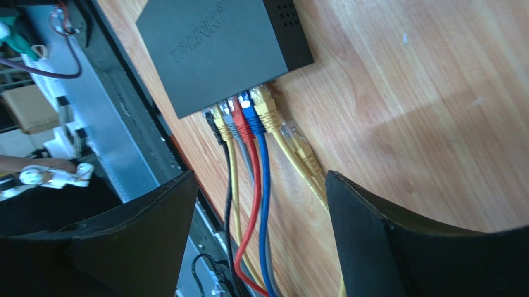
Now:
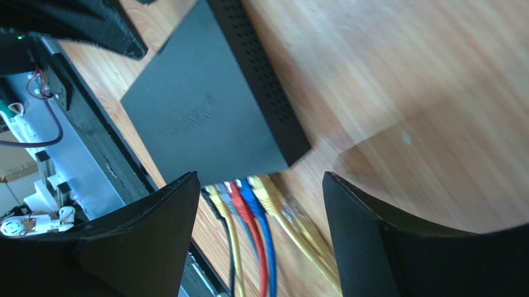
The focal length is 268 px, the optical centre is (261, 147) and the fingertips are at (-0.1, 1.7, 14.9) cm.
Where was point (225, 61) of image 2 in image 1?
out of view
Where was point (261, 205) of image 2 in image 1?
[261, 122]
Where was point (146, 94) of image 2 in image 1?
[160, 10]
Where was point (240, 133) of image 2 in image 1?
[245, 39]
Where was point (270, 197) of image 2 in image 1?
[270, 112]
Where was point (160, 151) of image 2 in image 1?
[171, 72]
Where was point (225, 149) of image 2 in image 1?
[230, 59]
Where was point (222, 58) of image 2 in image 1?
out of view
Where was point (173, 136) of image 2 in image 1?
[183, 54]
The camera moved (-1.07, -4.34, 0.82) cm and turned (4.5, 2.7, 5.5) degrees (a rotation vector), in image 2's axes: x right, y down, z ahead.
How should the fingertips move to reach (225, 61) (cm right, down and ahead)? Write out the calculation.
In image 1: out of view, so can't triangulate
Depth by eye ~ 14.0 cm
Right of the camera = (x - centre x) * depth / focal length = (225 - 261) * 14.0 / 268 = -1.9 cm
Down from the camera = (y - centre y) * depth / focal length = (61 - 147) * 14.0 / 268 = -4.5 cm
Offset = (right, down, depth) - fingertips = (-1.9, -4.5, 14.0) - (-0.1, 1.7, 14.9) = (-1.8, -6.2, -0.9) cm
Between the fingers? no
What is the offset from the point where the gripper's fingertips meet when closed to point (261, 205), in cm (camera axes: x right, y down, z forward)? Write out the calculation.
In image 1: (261, 122)
Lens distortion: small
Without the rotation = (261, 122) rotated by (-4.5, -2.7, -5.5) degrees = (247, 144)
Parallax in y = 144 - 205 = -61 px
Pixels from centre = 144 - 147 = -3 px
Depth = (focal length * move down - pixels from centre * move ahead) / parallax = (268 * (-4.34) - (-3) * 0.82) / (-61) = (-1163.12 - (-2.46)) / (-61) = -1160.66 / (-61) = 19.0 cm
Right of the camera = (x - centre x) * depth / focal length = (261 - 261) * 19.0 / 268 = 0.0 cm
Down from the camera = (y - centre y) * depth / focal length = (205 - 147) * 19.0 / 268 = 4.1 cm
Offset = (right, down, depth) - fingertips = (0.0, 4.1, 19.0) - (-0.1, 1.7, 14.9) = (0.1, 2.4, 4.1) cm
Between the fingers? no
